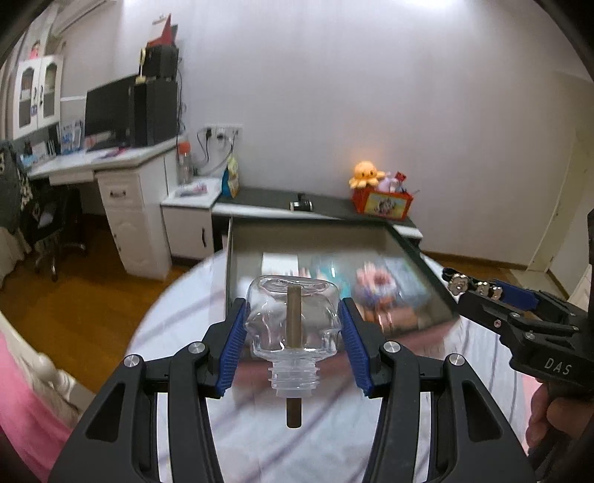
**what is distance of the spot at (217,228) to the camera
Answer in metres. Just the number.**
1.187

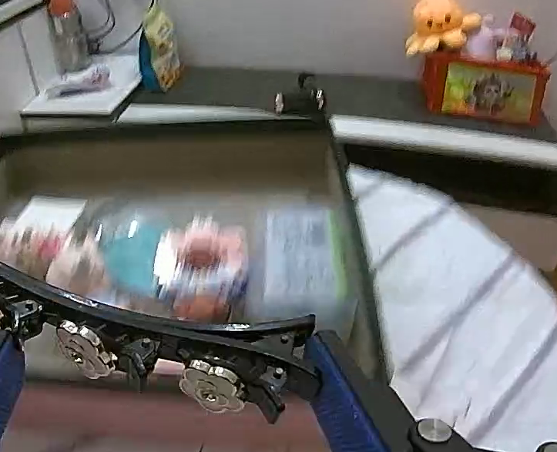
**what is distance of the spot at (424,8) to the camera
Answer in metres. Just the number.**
1.087

